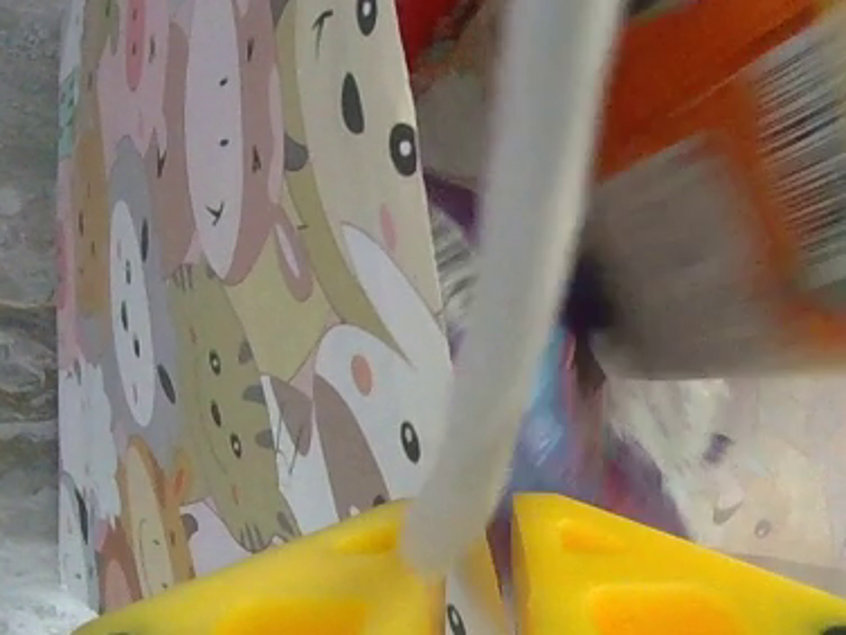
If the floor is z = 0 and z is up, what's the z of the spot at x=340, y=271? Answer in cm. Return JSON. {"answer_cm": 24.5}
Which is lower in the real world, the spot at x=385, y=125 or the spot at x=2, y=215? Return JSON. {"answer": "spot at x=2, y=215"}
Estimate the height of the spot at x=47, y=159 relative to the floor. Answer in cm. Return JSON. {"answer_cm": 0.0}
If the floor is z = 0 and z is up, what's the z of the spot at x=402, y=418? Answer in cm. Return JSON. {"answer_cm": 25.5}
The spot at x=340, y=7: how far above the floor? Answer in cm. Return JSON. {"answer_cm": 25.3}
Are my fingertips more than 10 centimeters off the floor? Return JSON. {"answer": true}
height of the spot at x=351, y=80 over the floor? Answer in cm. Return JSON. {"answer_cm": 25.3}
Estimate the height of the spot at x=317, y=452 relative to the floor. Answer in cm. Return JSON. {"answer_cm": 22.9}
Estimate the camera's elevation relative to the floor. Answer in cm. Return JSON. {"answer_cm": 35.0}
